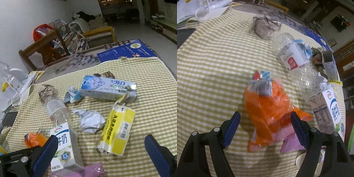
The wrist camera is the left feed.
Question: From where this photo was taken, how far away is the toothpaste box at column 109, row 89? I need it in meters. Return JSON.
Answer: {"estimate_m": 0.279}

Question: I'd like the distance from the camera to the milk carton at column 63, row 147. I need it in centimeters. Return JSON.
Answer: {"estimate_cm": 18.7}

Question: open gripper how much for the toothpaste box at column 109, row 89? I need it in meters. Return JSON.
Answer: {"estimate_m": 0.058}

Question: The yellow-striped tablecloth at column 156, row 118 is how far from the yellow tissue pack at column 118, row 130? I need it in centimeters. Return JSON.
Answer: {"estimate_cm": 10.7}

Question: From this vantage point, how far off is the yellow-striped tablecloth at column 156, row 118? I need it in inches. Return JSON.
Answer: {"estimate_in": 10.2}

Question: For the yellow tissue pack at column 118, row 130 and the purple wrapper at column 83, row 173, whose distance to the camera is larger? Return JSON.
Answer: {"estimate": "yellow tissue pack"}

